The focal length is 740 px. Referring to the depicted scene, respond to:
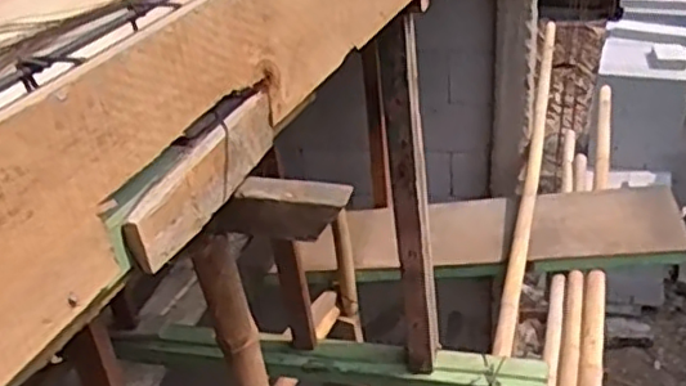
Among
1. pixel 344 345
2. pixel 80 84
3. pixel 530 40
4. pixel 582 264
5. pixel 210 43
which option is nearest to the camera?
pixel 80 84

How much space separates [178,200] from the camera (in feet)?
2.300

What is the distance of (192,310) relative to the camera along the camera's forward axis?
2.485m

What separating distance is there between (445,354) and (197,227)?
55.06 inches

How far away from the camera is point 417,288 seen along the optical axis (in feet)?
6.002

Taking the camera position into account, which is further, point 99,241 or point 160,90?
point 160,90

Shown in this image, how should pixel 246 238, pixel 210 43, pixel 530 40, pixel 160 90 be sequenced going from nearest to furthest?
pixel 160 90 < pixel 210 43 < pixel 246 238 < pixel 530 40

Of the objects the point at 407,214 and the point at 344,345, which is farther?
the point at 344,345

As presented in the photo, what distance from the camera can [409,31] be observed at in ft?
4.920

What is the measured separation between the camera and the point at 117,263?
628 millimetres

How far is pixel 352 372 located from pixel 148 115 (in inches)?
58.80

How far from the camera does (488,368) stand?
6.227 feet

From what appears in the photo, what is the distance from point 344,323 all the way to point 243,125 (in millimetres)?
1919

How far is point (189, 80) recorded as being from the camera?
71.3 cm

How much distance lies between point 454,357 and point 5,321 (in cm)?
161.1

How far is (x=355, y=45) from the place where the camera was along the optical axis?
3.547 ft

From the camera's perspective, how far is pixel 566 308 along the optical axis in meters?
2.333

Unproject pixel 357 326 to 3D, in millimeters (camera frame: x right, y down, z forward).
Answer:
(52, 481, 2667)

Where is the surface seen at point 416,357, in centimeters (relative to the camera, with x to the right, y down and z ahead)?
(18.9, 42.3, 189.5)

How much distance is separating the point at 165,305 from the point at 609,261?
4.923ft

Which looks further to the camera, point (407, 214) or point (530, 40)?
point (530, 40)

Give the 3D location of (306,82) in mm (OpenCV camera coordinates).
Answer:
(-45, -139, 946)

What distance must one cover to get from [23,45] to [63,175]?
1.081 feet
